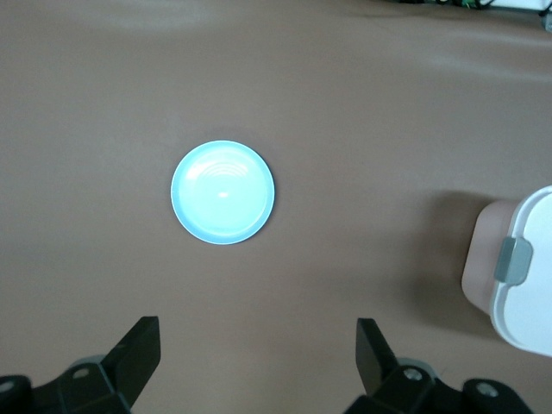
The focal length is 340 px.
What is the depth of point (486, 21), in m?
0.59
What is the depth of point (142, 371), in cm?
13.4
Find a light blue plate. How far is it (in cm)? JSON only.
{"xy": [222, 183], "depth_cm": 60.8}
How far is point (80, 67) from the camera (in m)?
0.61
